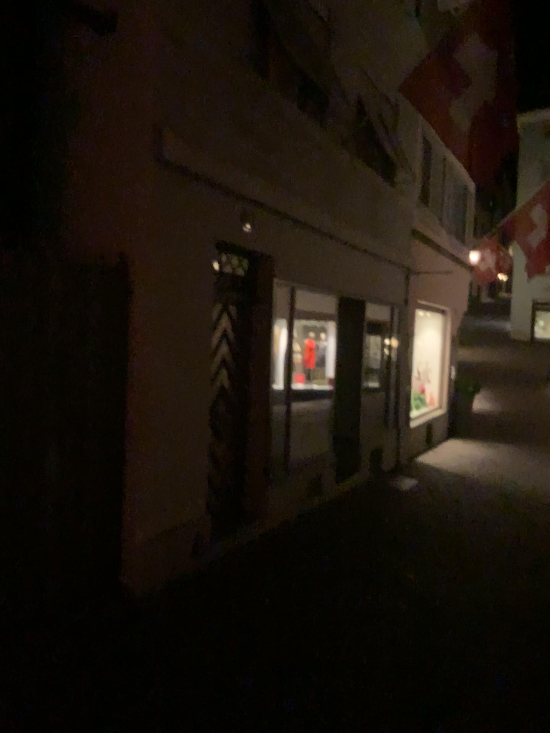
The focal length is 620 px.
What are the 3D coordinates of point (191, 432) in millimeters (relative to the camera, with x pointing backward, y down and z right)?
(-4516, 541, -600)

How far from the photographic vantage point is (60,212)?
416 centimetres

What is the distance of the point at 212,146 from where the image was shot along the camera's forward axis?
4.45 meters

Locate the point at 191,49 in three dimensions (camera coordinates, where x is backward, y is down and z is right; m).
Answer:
(-4.27, -2.15, -0.57)

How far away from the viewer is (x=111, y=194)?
4.00 metres

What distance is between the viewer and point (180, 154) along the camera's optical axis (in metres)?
4.12

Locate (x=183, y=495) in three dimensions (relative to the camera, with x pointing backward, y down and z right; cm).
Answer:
(-445, 99, -65)

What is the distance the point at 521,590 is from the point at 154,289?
3424 mm

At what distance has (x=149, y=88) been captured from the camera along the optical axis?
3869 mm

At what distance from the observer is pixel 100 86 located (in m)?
4.02

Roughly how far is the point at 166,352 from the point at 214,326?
69cm

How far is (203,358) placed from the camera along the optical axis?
460 cm

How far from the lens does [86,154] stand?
4.07 meters

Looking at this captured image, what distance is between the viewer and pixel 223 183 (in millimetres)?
4570
